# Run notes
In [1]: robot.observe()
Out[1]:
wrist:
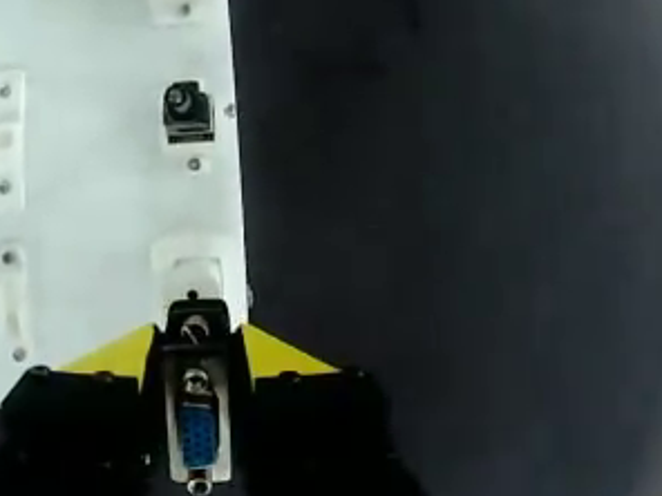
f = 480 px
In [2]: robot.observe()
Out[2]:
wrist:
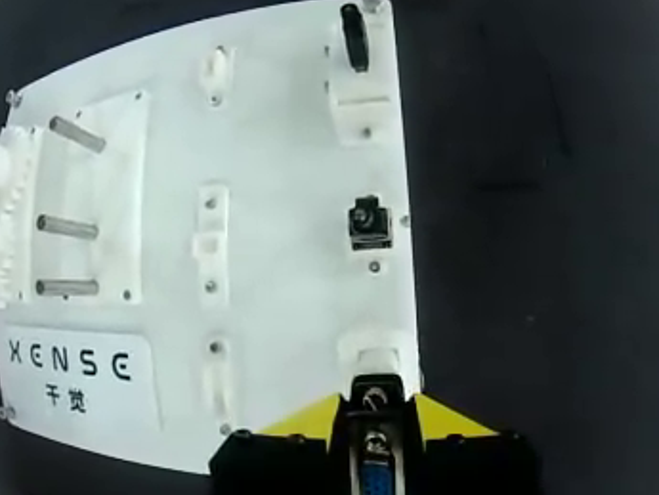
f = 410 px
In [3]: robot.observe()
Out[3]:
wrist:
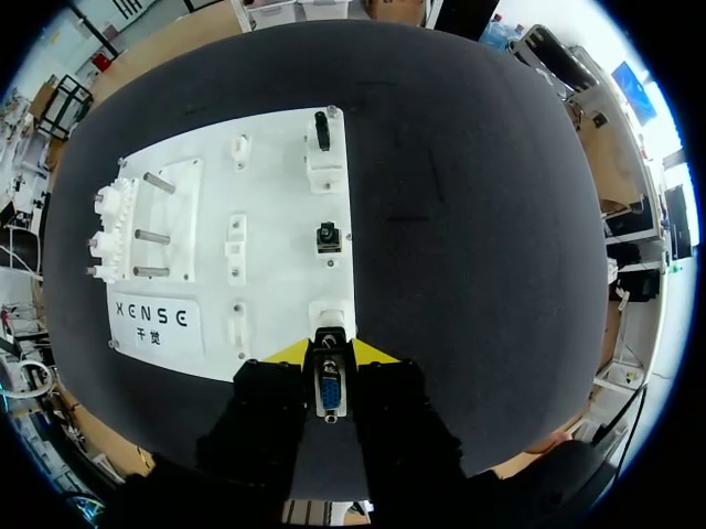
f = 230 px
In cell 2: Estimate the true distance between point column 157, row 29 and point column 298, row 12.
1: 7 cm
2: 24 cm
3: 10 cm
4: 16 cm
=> 3
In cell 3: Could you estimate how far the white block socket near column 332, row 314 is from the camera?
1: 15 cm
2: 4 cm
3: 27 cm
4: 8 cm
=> 1
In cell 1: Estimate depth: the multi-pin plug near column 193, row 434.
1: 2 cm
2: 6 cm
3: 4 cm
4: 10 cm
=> 4
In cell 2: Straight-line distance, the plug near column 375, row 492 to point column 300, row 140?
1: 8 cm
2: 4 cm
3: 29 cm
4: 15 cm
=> 4
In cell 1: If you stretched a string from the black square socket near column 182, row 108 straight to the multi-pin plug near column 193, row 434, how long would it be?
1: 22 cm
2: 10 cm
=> 2
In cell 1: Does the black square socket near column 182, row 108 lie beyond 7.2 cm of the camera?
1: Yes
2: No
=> 1
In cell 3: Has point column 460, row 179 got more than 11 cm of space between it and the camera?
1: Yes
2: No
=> 1
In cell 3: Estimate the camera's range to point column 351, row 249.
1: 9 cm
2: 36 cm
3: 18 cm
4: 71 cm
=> 3
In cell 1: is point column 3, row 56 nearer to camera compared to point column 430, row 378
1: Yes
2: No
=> 1
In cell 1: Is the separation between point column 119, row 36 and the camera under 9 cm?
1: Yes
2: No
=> 2
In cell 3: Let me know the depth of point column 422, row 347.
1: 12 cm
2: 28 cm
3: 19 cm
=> 3
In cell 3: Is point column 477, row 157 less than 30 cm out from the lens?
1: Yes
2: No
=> 1
